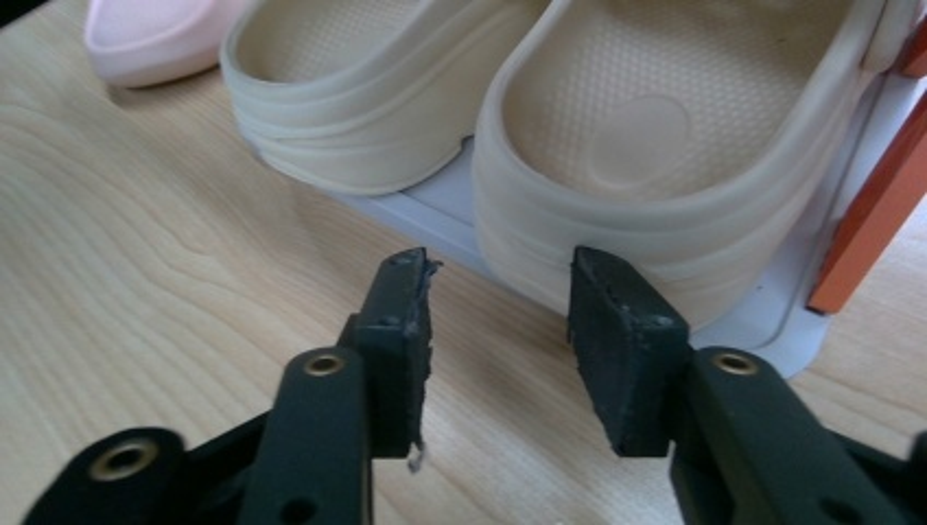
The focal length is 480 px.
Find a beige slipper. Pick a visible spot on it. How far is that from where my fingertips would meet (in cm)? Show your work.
Where the fingertips would meet: at (500, 289), depth ≈ 11.2 cm
Beige slipper: at (646, 132), depth ≈ 13.6 cm
Ahead = object depth - fingertip depth = 13.6 - 11.2 = 2.4 cm
Right of the fingertips ≈ 4.4 cm
Down from the fingertips ≈ -4.4 cm
Total distance = √(ahead² + right² + down²) = √(2.4² + 4.4² + (-4.4)²) = 6.7 cm
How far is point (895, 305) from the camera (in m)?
0.140
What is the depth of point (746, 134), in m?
0.124
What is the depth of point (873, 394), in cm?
12.8
